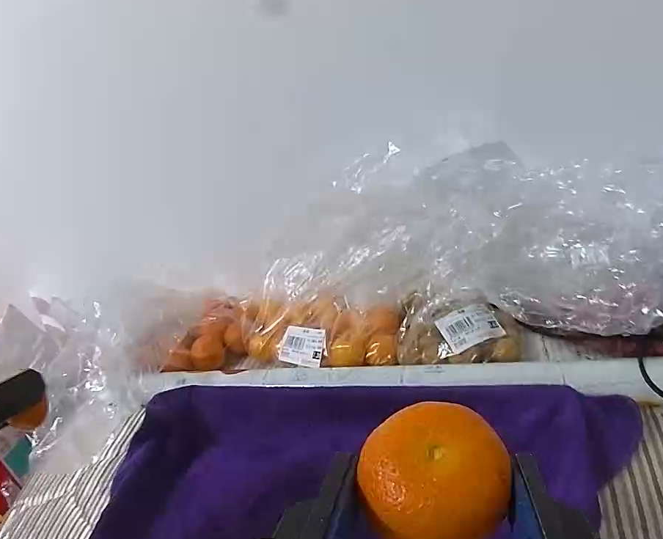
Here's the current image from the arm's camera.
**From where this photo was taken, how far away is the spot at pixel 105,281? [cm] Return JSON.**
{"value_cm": 61.4}

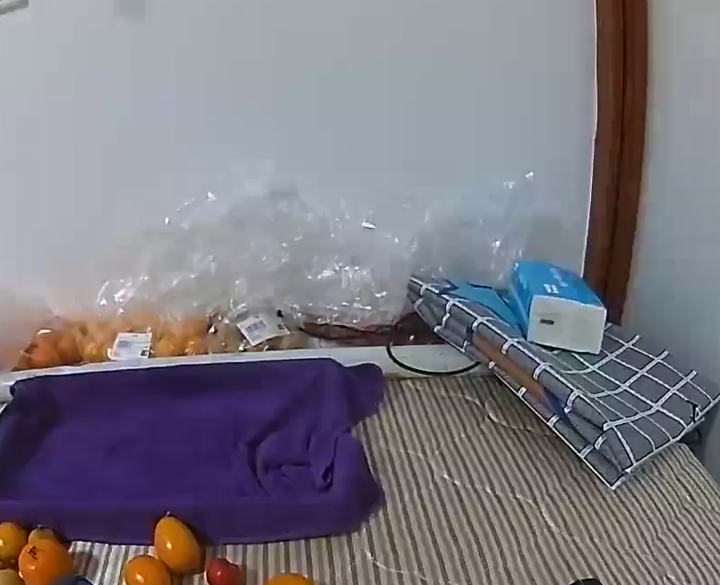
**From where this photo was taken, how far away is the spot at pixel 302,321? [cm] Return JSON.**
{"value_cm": 67.9}

